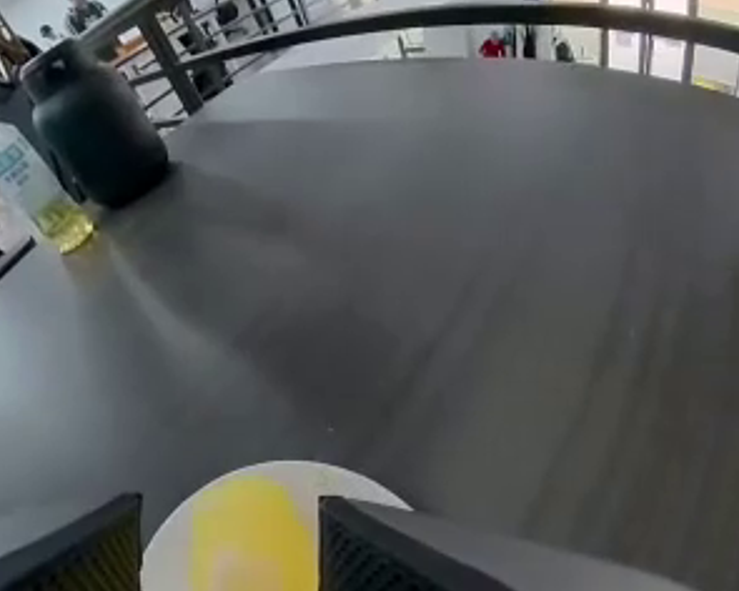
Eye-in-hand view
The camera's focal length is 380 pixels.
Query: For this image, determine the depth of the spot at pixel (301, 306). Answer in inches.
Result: 10.4
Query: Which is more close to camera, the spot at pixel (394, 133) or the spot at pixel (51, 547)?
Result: spot at pixel (51, 547)
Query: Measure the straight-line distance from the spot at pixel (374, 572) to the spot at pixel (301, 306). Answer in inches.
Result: 7.8
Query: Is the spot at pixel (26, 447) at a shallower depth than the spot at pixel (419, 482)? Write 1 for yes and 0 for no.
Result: 0
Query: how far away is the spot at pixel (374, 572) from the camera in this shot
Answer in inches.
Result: 3.2
